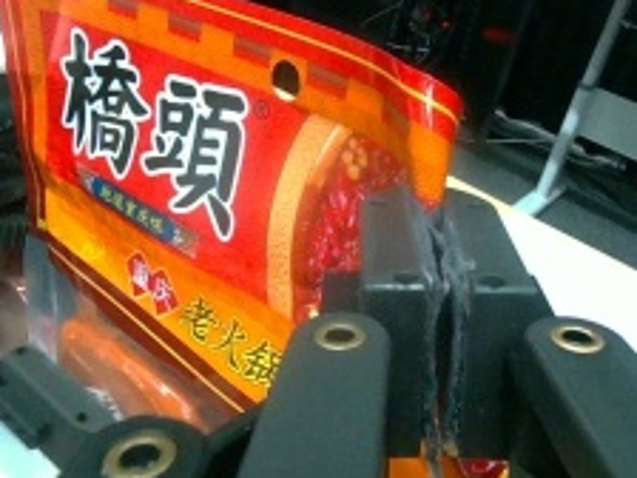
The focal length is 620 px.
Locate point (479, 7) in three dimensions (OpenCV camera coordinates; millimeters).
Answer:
(573, -825, 2130)

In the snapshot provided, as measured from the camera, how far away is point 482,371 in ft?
0.265

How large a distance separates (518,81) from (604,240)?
68.4 centimetres

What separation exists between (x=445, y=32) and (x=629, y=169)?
0.802m

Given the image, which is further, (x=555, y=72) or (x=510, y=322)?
(x=555, y=72)

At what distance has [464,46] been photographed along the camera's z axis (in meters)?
2.205

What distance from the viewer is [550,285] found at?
0.488m

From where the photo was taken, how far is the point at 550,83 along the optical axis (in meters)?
2.060

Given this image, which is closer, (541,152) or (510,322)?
(510,322)

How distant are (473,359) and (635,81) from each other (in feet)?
6.294

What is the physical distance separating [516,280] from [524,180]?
199.6 centimetres

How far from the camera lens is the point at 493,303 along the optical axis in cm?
7.8

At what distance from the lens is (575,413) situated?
60mm

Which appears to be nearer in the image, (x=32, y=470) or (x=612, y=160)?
(x=32, y=470)

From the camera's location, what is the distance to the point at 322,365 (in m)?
0.068

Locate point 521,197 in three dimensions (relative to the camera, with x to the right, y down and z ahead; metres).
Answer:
(0.628, -0.127, 1.866)

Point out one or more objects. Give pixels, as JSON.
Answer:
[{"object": "bag", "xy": [172, 157]}]

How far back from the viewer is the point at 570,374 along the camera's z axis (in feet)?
0.213
